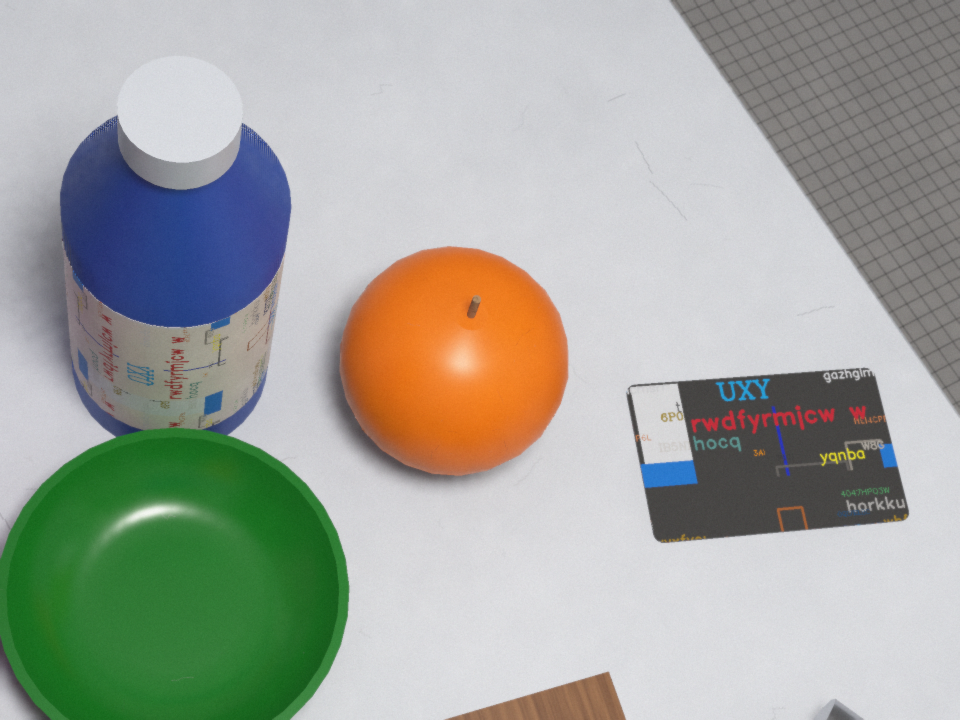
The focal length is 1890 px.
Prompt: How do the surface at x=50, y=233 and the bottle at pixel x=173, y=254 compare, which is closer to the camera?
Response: The bottle at pixel x=173, y=254.

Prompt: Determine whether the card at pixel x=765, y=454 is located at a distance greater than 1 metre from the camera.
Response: No.

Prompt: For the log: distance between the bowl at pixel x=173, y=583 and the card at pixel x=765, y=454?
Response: 0.193 metres.

